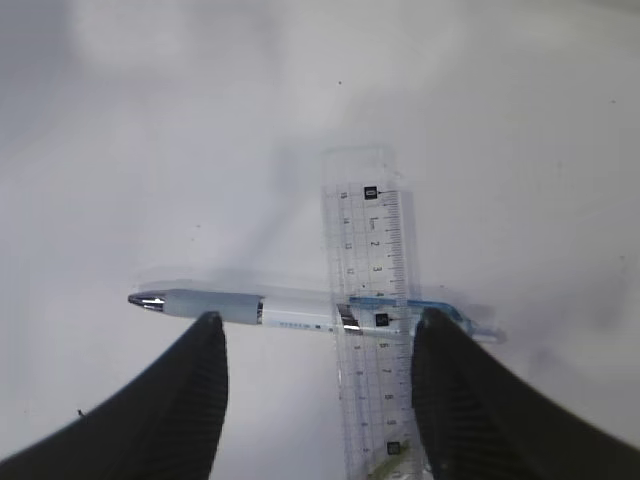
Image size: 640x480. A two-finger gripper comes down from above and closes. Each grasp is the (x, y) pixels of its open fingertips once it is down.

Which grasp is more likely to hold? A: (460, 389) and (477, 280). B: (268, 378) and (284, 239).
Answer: B

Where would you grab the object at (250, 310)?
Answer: [[277, 350], [288, 267]]

